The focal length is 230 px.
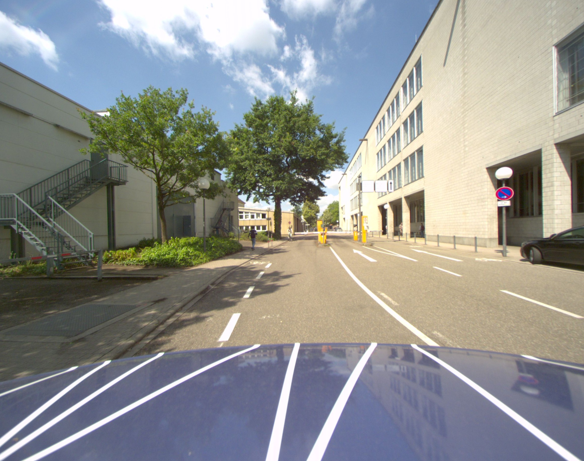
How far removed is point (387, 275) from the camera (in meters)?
7.34

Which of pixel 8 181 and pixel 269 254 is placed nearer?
pixel 8 181

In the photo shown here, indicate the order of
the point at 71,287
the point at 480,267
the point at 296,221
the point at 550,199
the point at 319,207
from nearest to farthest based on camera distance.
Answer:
the point at 71,287 < the point at 480,267 < the point at 550,199 < the point at 296,221 < the point at 319,207

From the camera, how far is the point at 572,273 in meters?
7.04

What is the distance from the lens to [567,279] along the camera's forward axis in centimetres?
646

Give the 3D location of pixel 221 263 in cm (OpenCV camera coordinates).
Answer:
(-329, 155, 1073)

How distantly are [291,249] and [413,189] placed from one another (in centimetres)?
1490

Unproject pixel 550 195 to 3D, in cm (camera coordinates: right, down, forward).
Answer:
(1129, -153, 957)

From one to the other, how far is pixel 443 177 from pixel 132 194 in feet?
74.7

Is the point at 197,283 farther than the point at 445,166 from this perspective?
No

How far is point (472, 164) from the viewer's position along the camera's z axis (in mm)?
14353

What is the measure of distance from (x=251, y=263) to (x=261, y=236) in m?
12.2

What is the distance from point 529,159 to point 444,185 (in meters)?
6.48

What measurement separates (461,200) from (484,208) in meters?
2.15

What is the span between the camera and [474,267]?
8558 mm

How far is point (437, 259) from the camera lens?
426 inches

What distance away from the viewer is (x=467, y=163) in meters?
14.9

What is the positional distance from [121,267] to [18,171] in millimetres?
5845

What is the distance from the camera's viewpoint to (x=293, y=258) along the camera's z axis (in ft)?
40.4

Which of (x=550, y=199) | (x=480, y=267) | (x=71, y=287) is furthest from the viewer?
(x=550, y=199)

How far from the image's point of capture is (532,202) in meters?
14.5

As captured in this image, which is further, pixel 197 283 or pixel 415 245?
pixel 415 245

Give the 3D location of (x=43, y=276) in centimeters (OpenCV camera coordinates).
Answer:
(-811, 151, 766)
